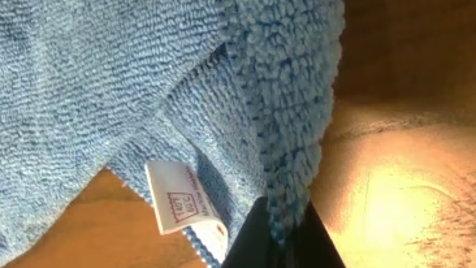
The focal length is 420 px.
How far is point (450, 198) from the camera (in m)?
0.112
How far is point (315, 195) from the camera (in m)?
0.126
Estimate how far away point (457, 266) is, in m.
0.116
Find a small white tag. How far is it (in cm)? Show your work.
Position in the image: (184, 208)
Edges: (159, 227), (208, 198)
Apparent span = √((208 − 159)² + (227 − 198)²) = 57 px
Real span ≈ 1.7 cm
Distance = focal length × real span ÷ apparent span = 420 × 1.7 ÷ 57 = 12.5 cm
